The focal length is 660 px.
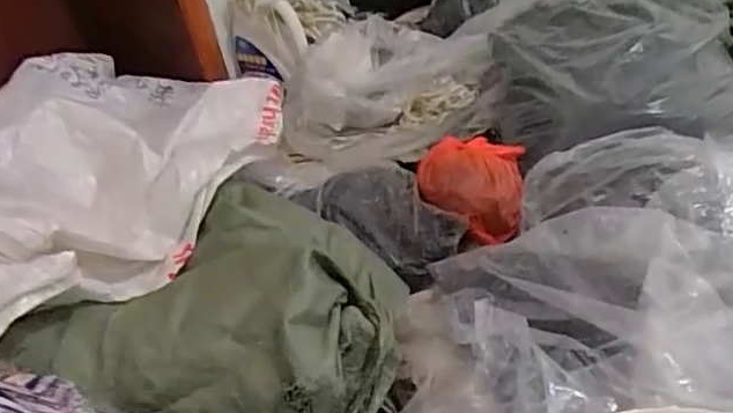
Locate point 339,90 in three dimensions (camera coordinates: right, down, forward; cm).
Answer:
(-5.1, -22.8, 135.2)

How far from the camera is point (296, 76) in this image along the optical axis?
140.4 centimetres

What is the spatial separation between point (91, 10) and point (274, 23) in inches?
13.28

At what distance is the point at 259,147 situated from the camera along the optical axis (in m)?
1.10

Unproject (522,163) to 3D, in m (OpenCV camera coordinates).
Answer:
(0.266, -0.072, 1.113)

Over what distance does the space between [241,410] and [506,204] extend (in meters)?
0.50

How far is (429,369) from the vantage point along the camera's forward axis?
0.82 m

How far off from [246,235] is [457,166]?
331mm

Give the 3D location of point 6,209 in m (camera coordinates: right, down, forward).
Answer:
(-0.420, 0.007, 0.822)

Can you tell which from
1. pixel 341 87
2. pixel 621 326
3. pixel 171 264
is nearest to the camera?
pixel 621 326

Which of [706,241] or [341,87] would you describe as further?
[341,87]

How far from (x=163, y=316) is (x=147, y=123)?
405mm

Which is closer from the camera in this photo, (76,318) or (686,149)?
(76,318)

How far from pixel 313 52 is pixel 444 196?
1.723ft

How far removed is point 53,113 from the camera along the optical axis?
100.1 centimetres

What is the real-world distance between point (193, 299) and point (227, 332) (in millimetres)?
66

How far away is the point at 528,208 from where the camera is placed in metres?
0.99

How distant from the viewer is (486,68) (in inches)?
51.67

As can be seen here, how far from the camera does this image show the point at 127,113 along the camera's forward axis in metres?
1.17

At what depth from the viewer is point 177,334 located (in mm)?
811

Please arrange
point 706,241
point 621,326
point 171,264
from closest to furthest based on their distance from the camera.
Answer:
point 621,326, point 706,241, point 171,264

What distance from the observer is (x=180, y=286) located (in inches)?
33.12

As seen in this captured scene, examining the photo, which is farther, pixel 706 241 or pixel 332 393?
pixel 706 241
